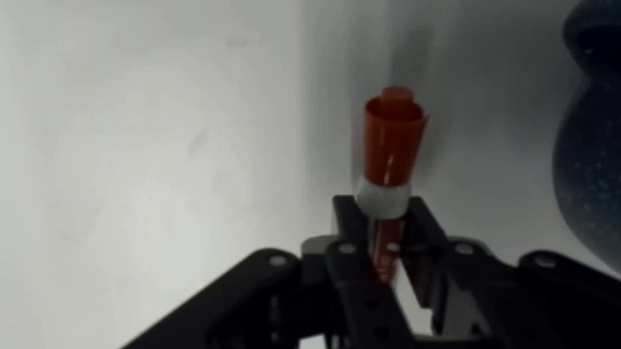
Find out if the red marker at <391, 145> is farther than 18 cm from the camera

Nope

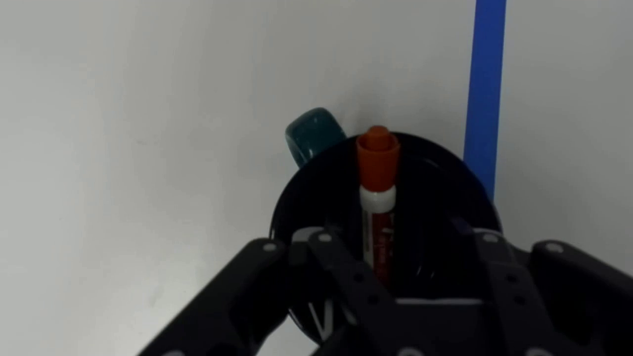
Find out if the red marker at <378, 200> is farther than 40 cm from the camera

Nope

